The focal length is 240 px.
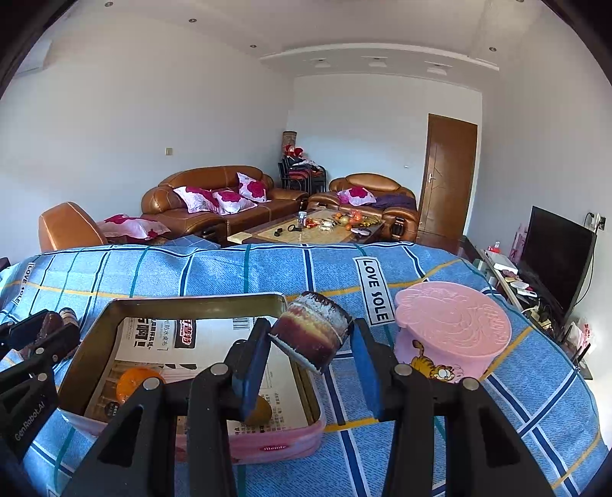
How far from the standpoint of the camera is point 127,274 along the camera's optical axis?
0.816 ft

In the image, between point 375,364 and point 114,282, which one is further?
point 114,282

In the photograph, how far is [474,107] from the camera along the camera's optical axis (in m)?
2.569

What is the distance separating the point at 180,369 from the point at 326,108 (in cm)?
448.6

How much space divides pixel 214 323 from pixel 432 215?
13.430ft

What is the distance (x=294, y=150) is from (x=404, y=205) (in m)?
2.050

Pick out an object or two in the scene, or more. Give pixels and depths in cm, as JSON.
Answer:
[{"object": "brown banded cylinder", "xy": [312, 331], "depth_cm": 9.9}]

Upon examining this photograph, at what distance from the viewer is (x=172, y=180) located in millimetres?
2086

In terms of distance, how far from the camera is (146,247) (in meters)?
0.284

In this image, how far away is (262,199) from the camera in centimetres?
285.1

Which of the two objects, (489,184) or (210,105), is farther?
(489,184)

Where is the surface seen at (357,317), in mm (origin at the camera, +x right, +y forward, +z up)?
(55, 258, -61)

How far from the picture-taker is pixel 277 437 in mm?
100

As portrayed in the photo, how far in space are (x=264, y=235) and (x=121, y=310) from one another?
1.355 m

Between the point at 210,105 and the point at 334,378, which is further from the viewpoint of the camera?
the point at 210,105

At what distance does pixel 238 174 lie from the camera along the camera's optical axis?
2833 mm

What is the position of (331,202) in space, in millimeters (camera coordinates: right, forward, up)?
(309, 3160, 843)

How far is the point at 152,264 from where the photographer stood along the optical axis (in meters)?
0.262
